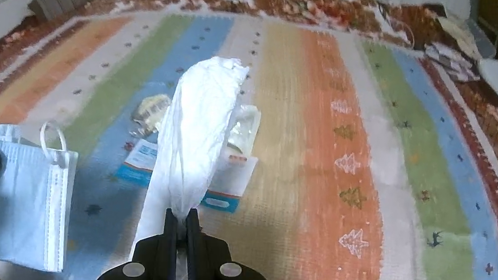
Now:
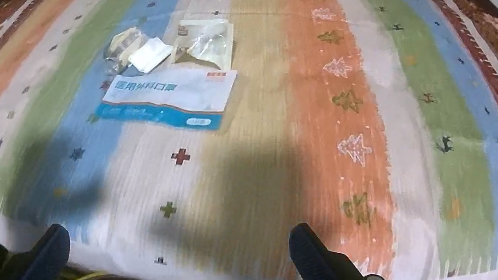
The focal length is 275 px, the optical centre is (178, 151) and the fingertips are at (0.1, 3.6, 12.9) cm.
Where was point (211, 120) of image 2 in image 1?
[229, 203]
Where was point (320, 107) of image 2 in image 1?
[328, 202]
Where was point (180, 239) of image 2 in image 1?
out of view
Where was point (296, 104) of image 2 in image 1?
[307, 197]
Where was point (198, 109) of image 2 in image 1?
[217, 190]
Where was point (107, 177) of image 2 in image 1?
[121, 240]
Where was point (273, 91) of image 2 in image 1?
[287, 182]
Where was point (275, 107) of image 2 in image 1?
[288, 198]
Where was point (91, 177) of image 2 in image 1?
[105, 237]
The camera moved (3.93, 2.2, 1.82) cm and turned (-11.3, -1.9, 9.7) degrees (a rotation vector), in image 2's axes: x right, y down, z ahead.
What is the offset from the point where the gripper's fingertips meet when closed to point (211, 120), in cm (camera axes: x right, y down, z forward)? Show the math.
In image 1: (229, 203)
Lens distortion: small
Corrected for the turn = (229, 203) rotated by (11.3, 1.9, -9.7) degrees = (241, 139)
Parallax in x = 241 - 211 = 30 px
Pixels from centre = 241 - 178 = 63 px
Depth = (focal length × move right - pixels from centre × move ahead) / parallax = (275 × 3.93 - 63 × 1.82) / 30 = (1080.75 - 114.66) / 30 = 966.09 / 30 = 32.2 cm
Right of the camera = (x - centre x) × depth / focal length = (211 - 178) × 32.2 / 275 = 3.9 cm
Down from the camera = (y - centre y) × depth / focal length = (120 - 151) × 32.2 / 275 = -3.6 cm
From the fingertips = (right, down, depth) - fingertips = (3.9, -3.6, 32.2) - (0.1, 3.6, 12.9) = (3.8, -7.2, 19.3) cm
If I closed now, would that point be between the fingertips? no
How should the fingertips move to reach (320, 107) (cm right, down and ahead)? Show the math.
In image 1: (328, 202)
Lens distortion: too large to triangulate
Estimated depth ≈ 29.4 cm
Right of the camera ≈ 17.0 cm
Down from the camera ≈ -5.2 cm
From the fingertips = (right, down, depth) - fingertips = (17.0, -5.2, 29.4) - (0.1, 3.6, 12.9) = (16.9, -8.8, 16.5) cm
If I closed now, would that point be between the fingertips? no
